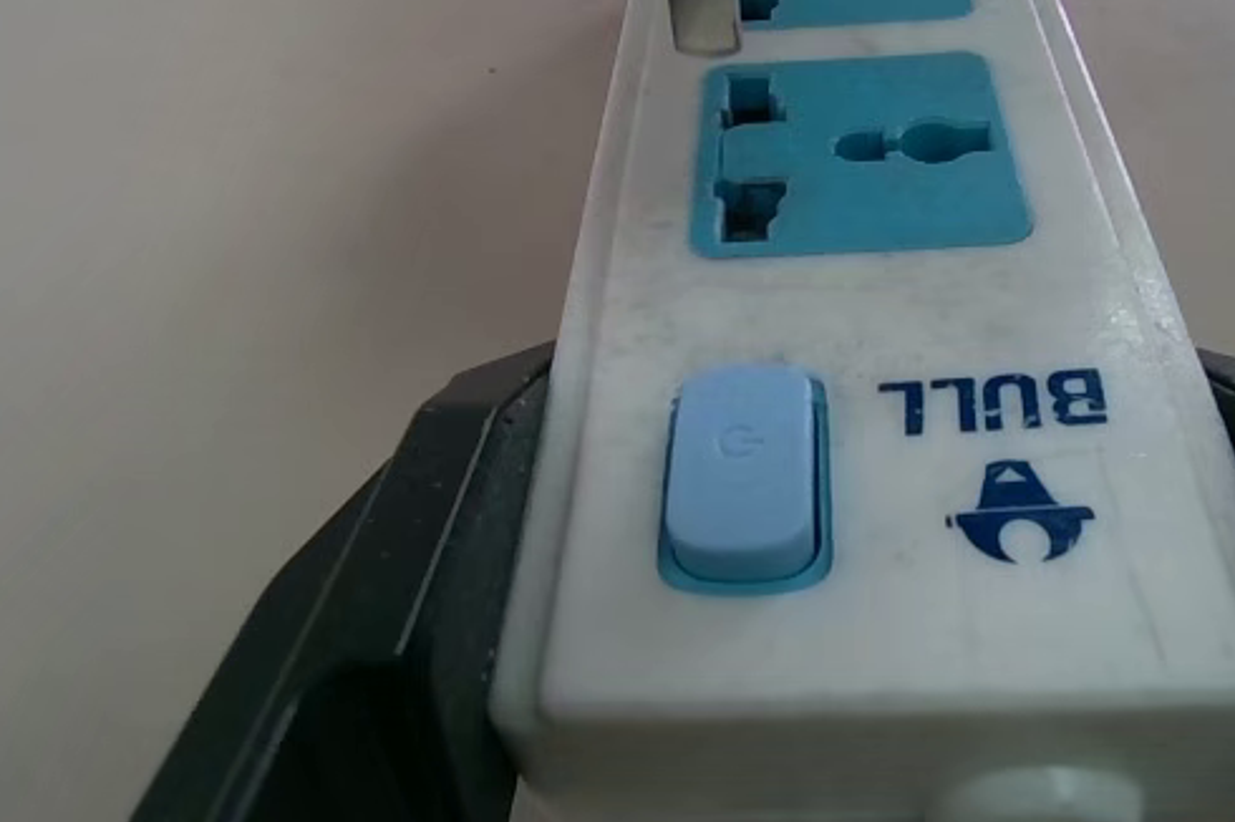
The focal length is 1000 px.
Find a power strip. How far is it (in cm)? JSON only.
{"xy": [1034, 636], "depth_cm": 6.7}
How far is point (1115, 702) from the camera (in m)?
0.064
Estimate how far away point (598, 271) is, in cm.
9.7
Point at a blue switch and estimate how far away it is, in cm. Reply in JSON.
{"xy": [744, 487], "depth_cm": 7.4}
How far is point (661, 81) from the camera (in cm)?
12.0
